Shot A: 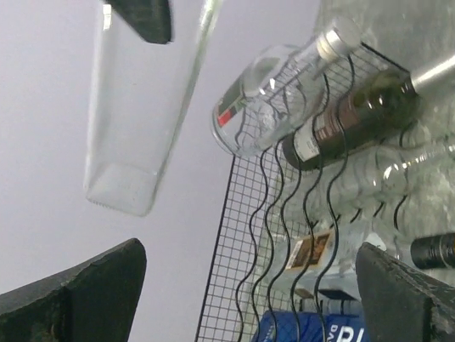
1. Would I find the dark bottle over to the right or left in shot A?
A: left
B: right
B
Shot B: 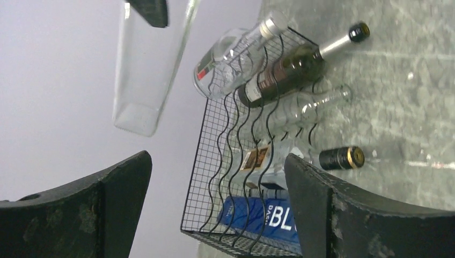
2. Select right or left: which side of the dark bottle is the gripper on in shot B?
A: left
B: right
A
